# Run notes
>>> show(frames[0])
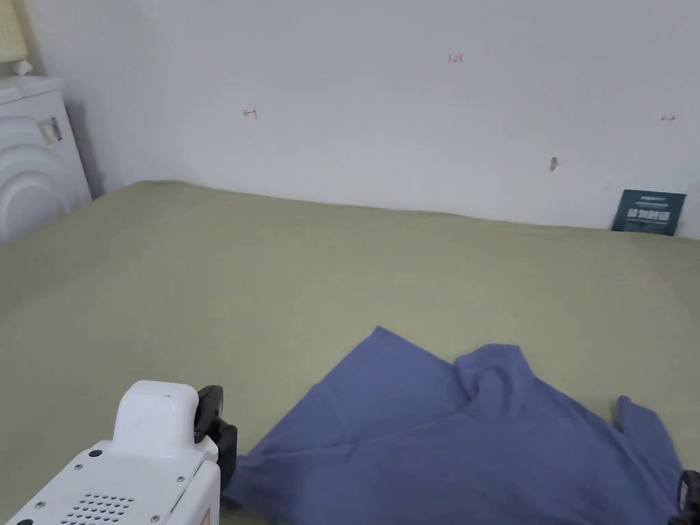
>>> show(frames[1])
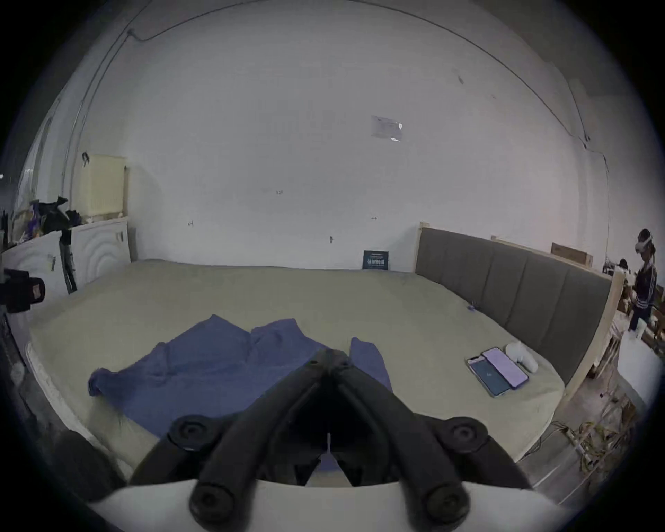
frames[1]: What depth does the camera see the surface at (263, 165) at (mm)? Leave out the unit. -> 1076
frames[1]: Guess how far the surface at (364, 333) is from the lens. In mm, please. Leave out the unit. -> 560
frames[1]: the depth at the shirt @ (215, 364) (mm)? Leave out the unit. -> 369
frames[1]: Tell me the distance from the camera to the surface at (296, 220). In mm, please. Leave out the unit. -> 1183
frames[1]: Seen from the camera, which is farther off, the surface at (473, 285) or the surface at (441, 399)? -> surface at (473, 285)
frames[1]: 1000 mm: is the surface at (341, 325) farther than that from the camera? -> no
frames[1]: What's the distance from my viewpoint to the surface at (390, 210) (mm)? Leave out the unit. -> 1228
